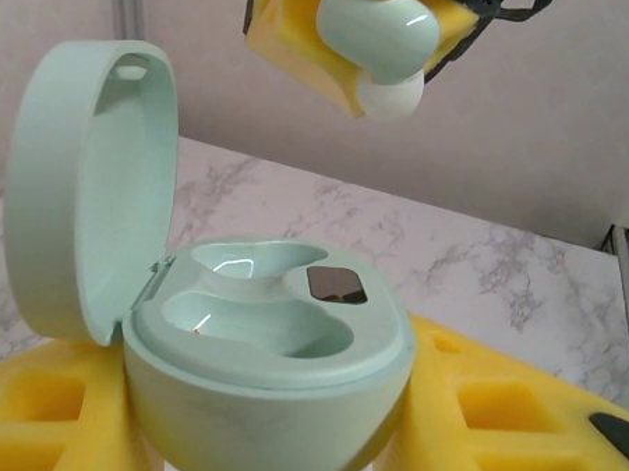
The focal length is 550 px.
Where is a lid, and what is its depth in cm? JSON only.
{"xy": [78, 127], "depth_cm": 5.5}
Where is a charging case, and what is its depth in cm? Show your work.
Location: (281, 361)
Endpoints: (20, 111), (365, 463)
Size in pixels = √((365 - 20)² + (463 - 111)²) = 493 px
Actual size ≈ 5.6 cm
Depth = focal length × actual size / size in pixels = 550 × 5.6 / 493 = 6.2 cm
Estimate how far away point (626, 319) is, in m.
0.543
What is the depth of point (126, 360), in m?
0.066
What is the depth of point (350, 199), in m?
0.709
